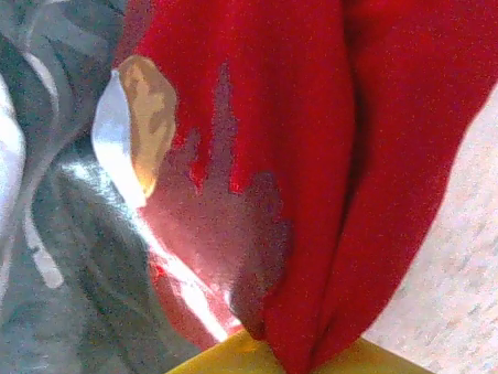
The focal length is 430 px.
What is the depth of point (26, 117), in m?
0.164
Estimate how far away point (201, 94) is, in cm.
13.5
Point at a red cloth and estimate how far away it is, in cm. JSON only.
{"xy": [346, 74], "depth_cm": 12.8}
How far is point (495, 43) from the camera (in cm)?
13.9
